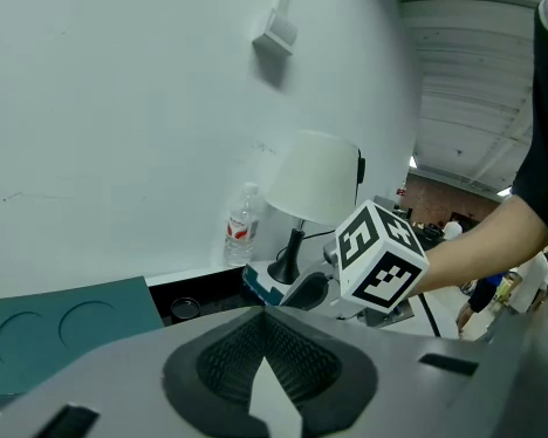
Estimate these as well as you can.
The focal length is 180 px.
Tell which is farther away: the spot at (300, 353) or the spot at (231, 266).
The spot at (231, 266).

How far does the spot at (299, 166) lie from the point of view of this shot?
I'd estimate 33.5 cm.

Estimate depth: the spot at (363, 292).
Maybe 14.0 cm.

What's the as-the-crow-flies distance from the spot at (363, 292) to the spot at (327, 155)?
About 25.9 cm, straight-line.

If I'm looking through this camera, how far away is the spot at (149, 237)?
Its depth is about 29.7 cm.

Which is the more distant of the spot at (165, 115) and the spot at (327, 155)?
It would be the spot at (327, 155).

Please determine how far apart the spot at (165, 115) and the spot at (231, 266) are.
That's roughly 34.1 cm.

